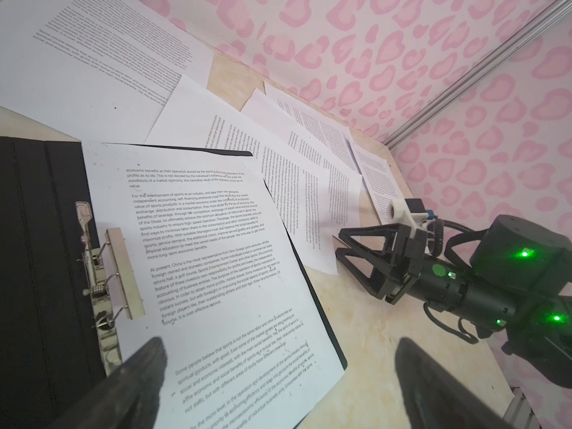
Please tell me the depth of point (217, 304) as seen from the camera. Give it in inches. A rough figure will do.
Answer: 9 inches
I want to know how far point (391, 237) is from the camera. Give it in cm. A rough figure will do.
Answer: 32 centimeters
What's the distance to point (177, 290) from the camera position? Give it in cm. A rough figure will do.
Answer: 21 centimeters
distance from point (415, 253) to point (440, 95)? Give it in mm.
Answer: 702 millimeters
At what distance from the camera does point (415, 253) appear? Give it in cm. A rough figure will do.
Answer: 29 centimeters
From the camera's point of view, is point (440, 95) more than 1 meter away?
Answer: nope
